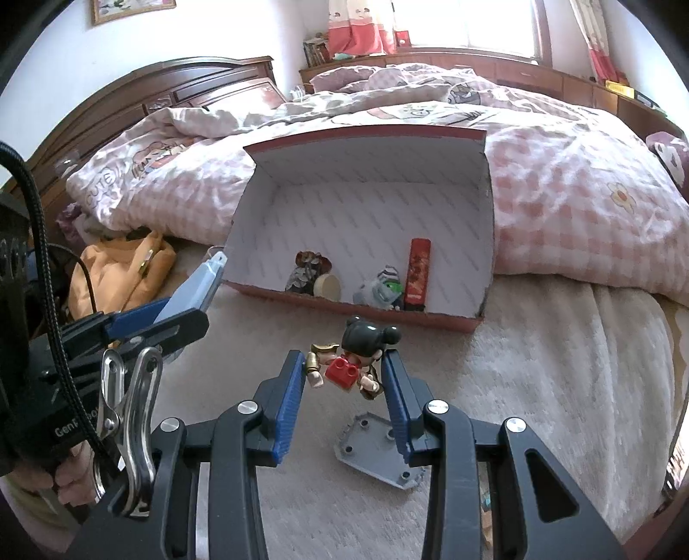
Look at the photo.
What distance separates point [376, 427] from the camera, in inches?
7.0 inches

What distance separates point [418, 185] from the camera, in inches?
11.2 inches

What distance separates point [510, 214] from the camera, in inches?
9.3 inches

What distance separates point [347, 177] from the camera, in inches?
12.1 inches

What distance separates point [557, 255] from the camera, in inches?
8.2 inches

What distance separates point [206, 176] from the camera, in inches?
15.5 inches

